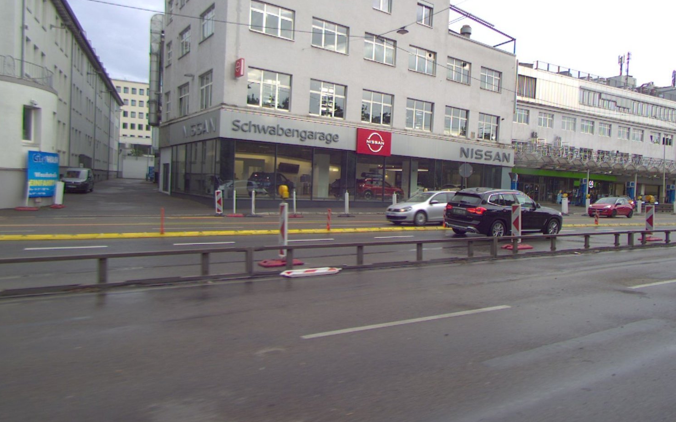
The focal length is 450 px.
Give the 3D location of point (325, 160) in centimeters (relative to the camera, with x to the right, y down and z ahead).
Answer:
(-94, -378, 3497)

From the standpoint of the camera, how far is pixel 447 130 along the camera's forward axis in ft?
120

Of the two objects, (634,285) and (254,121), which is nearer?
(634,285)

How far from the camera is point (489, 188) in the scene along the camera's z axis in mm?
14923

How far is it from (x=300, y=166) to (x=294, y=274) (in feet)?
123

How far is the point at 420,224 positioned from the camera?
1741 cm

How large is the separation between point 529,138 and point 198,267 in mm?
56665

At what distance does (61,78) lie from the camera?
1470 inches

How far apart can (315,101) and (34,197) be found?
55.3ft

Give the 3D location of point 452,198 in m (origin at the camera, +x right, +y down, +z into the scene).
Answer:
(3.73, -0.39, 14.40)

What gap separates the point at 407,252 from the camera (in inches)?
448

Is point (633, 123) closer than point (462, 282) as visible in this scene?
No

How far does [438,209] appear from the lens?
1451 centimetres

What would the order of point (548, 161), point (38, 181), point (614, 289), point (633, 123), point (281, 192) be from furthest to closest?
point (633, 123) > point (548, 161) > point (38, 181) > point (281, 192) > point (614, 289)

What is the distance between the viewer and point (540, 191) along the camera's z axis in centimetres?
5928

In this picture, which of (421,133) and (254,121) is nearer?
(254,121)

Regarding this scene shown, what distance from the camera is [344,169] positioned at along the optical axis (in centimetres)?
3066

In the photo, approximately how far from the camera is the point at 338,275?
323 inches

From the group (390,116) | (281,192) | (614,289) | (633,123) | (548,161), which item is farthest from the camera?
(633,123)

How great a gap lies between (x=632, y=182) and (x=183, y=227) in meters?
60.0

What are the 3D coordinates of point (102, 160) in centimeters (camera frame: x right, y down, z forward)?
(-3248, -673, 6280)

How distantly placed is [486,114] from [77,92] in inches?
1562

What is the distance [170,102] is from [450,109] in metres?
24.1
